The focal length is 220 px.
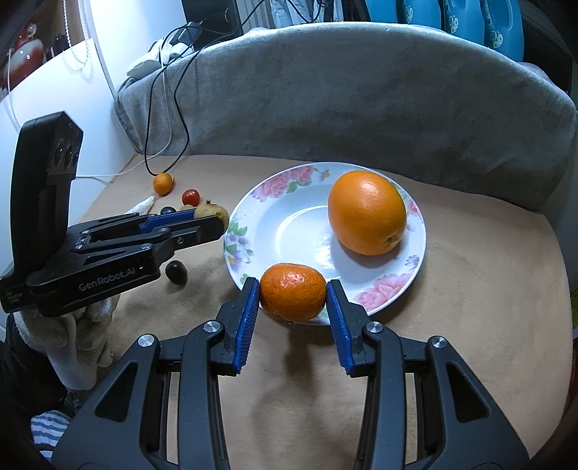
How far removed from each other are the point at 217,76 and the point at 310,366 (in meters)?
0.344

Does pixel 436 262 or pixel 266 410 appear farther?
pixel 436 262

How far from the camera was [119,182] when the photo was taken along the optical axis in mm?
400

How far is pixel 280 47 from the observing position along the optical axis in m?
0.188

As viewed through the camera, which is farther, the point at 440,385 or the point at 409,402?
the point at 409,402

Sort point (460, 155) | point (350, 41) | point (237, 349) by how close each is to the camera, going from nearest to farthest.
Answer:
point (237, 349), point (350, 41), point (460, 155)

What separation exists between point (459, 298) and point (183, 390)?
20.0 centimetres

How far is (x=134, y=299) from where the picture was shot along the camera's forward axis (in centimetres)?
19.6

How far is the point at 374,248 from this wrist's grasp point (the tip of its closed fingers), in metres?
0.070

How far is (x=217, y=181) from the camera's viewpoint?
312mm

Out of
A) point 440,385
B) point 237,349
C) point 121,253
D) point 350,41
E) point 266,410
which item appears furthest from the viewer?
point 350,41

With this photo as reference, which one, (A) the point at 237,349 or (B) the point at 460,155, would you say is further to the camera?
(B) the point at 460,155

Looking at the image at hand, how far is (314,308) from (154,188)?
0.325 meters

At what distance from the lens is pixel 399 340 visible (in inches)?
2.64

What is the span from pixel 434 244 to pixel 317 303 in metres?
0.144

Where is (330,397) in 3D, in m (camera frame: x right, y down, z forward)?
(0.028, 0.115, 0.119)

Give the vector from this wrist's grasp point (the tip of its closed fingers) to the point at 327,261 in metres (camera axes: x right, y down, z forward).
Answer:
(0.032, -0.007, 0.062)

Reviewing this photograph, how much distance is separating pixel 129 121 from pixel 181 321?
1.543ft

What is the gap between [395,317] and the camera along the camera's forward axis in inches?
5.80

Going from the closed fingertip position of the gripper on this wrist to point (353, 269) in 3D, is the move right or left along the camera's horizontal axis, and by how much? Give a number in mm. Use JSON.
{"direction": "right", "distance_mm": 52}

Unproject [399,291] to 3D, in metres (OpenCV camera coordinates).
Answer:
(0.074, 0.042, 0.133)

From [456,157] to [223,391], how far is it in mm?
326

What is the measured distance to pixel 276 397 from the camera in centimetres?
12.4

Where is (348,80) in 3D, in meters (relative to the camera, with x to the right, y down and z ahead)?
(0.063, -0.158, 0.194)

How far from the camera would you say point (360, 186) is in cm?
16.0

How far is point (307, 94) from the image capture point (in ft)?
0.743

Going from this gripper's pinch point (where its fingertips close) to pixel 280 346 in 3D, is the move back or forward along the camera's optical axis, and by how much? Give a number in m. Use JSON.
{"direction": "forward", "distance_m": 0.022}
